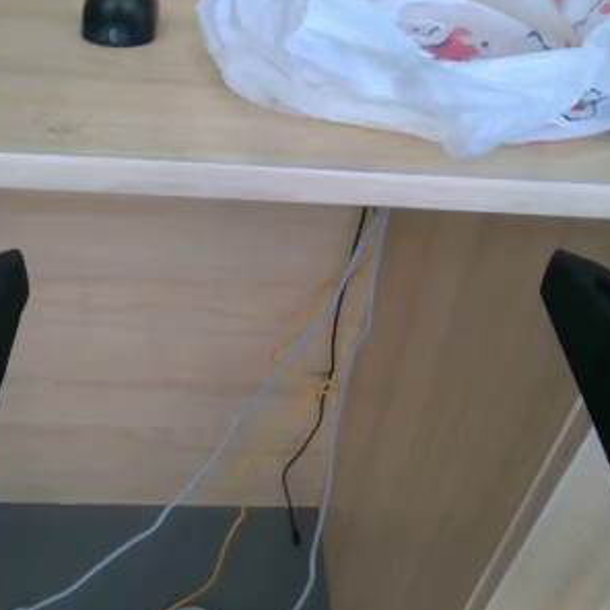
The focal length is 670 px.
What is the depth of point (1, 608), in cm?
105.9
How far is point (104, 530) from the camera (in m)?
1.142
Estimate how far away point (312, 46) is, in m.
0.313
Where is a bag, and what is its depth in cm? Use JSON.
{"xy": [462, 29], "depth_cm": 43.2}
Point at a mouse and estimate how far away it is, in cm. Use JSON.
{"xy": [120, 17], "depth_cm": 43.8}
